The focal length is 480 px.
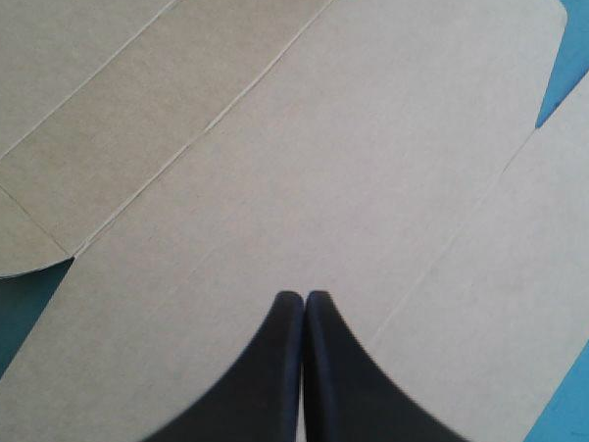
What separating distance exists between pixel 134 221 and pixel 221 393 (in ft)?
0.905

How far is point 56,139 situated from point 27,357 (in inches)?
5.89

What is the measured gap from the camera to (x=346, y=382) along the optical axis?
0.080 m

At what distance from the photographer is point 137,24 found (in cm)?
37.8

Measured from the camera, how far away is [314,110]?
35.4cm

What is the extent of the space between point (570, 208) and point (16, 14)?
44.0 cm

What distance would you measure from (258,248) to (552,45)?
10.67 inches

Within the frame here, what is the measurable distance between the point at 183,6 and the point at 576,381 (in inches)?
15.05

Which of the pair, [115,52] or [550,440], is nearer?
[550,440]

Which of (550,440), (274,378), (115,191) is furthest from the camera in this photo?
(115,191)

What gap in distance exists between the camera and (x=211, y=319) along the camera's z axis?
31.3 centimetres

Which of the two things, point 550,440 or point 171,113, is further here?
point 171,113

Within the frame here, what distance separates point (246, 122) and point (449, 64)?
0.525 ft

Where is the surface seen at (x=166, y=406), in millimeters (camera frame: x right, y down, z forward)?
(-77, 111, 300)

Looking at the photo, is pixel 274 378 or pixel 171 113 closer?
pixel 274 378

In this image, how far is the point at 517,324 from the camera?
30.9cm

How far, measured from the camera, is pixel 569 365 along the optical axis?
0.302 metres

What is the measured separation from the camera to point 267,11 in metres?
0.379

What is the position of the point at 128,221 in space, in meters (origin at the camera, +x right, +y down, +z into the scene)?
(-0.113, 0.001, 0.333)

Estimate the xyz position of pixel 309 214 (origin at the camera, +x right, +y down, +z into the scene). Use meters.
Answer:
(0.010, -0.005, 0.332)

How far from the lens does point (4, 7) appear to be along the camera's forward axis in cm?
38.5

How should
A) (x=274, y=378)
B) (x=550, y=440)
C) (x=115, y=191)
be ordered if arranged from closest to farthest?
1. (x=274, y=378)
2. (x=550, y=440)
3. (x=115, y=191)

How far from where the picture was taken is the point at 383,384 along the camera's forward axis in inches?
3.17
